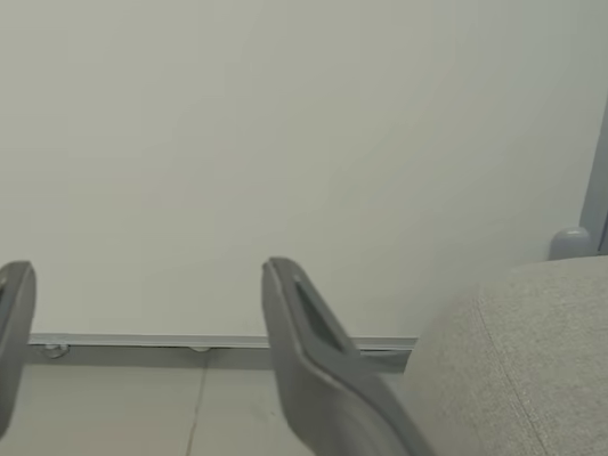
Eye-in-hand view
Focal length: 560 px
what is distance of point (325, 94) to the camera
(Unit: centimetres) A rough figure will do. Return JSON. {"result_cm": 65}
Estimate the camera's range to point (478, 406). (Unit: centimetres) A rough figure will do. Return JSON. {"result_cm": 39}
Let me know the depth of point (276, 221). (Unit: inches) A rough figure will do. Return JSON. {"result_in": 29}
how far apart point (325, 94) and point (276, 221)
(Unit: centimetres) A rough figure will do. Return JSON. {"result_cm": 17}
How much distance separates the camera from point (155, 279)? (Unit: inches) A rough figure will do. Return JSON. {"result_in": 30}
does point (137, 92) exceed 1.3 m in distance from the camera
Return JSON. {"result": false}
